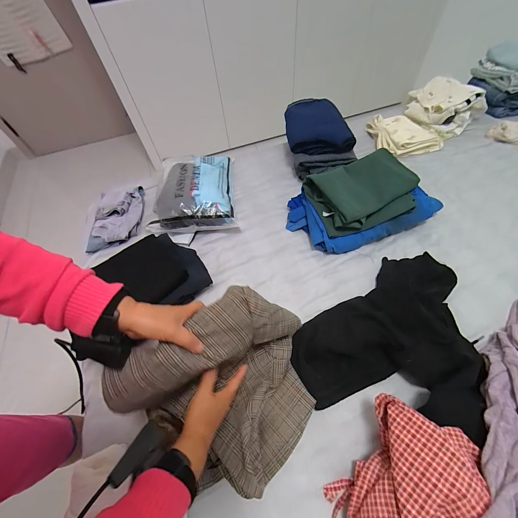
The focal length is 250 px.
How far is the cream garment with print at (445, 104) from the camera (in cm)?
90.6
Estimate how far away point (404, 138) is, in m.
0.87
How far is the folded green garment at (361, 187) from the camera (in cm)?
66.4
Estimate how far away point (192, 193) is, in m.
0.71
